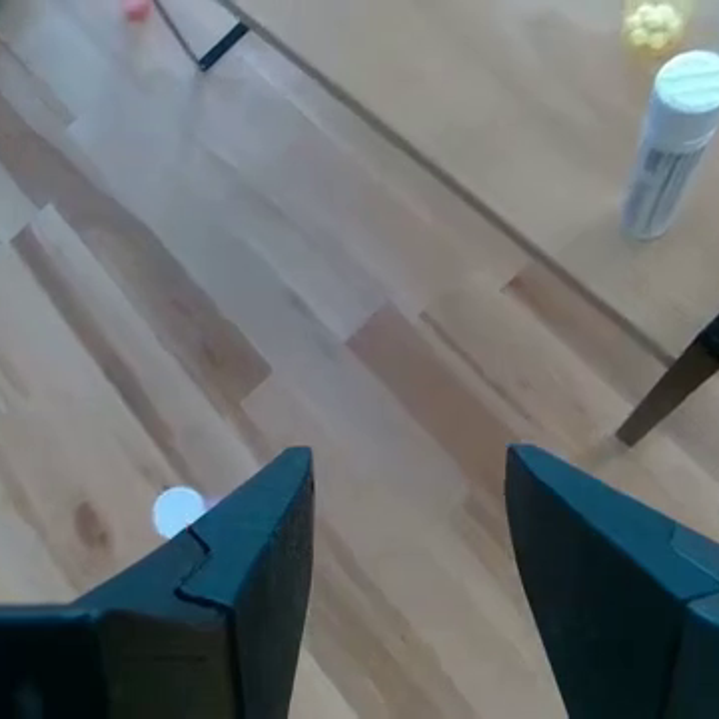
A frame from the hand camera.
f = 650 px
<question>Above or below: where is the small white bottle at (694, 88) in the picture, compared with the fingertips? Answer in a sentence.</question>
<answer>The small white bottle at (694, 88) appears above the fingertips in the picture.</answer>
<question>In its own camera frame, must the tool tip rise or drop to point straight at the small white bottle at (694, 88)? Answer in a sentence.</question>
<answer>As shown by the wrist cam, the gripper reaches the small white bottle at (694, 88) in aim by moving up.</answer>
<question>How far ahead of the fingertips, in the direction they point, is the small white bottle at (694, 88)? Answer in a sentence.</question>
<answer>Depth-wise, along the approach, the small white bottle at (694, 88) lies in front of the fingers by 7.9 centimeters.</answer>
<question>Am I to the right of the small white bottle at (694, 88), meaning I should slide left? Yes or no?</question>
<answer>No</answer>
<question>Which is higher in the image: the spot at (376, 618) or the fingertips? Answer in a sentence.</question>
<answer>In the image, the fingertips appear higher than the spot at (376, 618).</answer>
